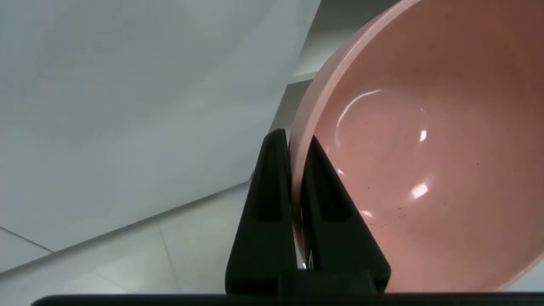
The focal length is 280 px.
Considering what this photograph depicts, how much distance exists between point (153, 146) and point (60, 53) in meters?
0.159

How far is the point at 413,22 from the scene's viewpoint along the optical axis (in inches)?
4.76

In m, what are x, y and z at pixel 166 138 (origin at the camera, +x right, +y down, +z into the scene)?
(-0.136, -0.024, 0.357)

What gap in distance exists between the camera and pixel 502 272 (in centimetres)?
14.2

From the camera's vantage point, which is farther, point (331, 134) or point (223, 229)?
point (223, 229)

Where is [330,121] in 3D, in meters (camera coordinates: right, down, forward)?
(0.033, -0.020, 0.155)

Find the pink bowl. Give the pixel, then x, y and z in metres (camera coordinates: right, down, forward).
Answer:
(408, 144), at (0.083, -0.008, 0.166)

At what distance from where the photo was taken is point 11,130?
0.241 meters

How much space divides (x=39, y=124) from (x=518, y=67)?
352 mm

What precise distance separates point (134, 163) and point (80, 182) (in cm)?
6.5

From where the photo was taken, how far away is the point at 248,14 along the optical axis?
269mm

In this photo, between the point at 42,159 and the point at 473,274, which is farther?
the point at 42,159

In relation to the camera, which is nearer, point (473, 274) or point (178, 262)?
point (473, 274)

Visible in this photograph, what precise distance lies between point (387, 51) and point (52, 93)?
0.262 metres

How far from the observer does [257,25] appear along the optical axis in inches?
11.25

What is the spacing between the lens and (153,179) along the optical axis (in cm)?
41.8

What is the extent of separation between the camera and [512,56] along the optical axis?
0.425ft

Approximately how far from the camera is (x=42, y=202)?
1.097 feet
